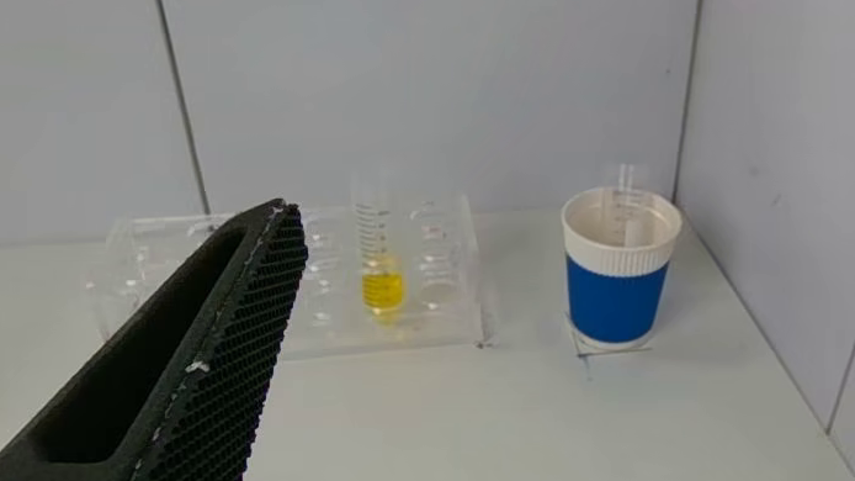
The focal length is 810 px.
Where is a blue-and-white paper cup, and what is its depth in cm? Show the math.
Pixel: (614, 273)
Edges: (567, 265), (666, 275)
Size in pixels = √((666 - 567)² + (275 - 265)²) = 100 px
True size ≈ 6.3 cm
Depth = focal length · true size / size in pixels = 810 · 6.3 / 100 = 51.0 cm
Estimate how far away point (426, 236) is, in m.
0.53
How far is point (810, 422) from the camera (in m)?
0.49
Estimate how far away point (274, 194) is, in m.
0.65
